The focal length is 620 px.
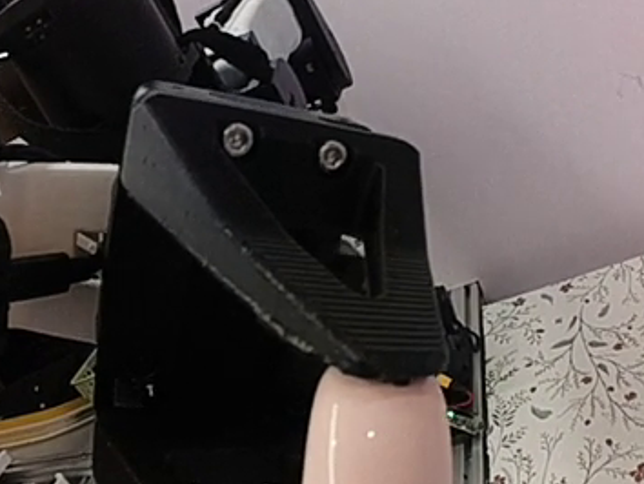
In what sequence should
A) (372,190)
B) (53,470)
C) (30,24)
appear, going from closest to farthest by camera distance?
(372,190) → (30,24) → (53,470)

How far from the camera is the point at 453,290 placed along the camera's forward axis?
86.8 centimetres

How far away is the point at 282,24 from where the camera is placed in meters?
0.440

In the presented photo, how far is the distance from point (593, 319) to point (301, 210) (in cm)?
61.4

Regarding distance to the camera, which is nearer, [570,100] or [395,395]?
[395,395]

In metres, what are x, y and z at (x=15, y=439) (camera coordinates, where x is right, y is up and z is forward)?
(-0.678, -0.431, 1.208)

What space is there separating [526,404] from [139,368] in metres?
0.515

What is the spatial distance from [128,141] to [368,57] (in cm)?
67.0

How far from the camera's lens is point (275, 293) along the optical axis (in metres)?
0.091

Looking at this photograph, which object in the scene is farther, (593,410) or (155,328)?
(593,410)

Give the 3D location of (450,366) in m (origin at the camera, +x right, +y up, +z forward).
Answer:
(0.139, -0.137, 0.660)

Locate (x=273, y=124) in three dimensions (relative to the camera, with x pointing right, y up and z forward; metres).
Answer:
(-0.010, 0.024, 0.127)

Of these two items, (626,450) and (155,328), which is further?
(626,450)

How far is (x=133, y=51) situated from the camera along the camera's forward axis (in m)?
0.193

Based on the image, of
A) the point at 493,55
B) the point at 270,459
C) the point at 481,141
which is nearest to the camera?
the point at 270,459

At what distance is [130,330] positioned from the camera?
147mm

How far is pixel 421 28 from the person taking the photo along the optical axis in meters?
0.722

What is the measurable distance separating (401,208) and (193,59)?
0.150m

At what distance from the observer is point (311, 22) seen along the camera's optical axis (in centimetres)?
48.9

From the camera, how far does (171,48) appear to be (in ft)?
0.683

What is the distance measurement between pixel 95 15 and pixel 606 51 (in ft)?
2.218

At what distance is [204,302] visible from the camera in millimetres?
153

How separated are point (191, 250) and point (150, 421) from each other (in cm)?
6.7
